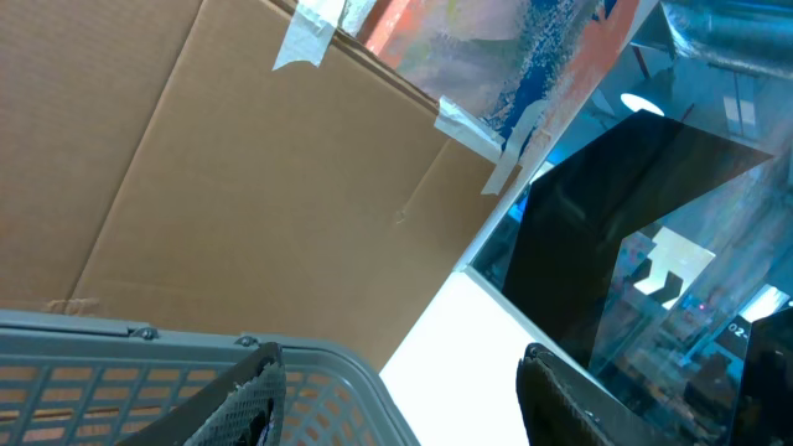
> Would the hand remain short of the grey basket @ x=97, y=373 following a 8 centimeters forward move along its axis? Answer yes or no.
Yes.
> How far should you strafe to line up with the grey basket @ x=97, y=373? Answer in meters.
Around 0.27 meters to the left.
